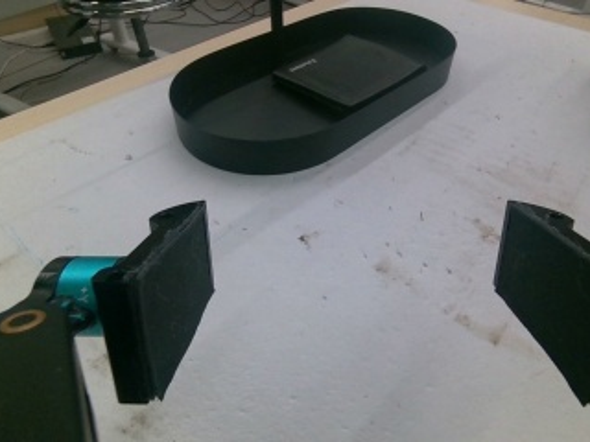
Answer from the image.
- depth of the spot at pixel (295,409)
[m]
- Roughly 0.178 m
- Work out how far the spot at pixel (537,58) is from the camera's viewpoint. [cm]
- Roughly 42.8 cm
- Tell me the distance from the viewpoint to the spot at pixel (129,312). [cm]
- Roughly 7.2 cm
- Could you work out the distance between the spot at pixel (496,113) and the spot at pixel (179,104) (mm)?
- Roughly 276 mm
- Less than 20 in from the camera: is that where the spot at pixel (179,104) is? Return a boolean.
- True
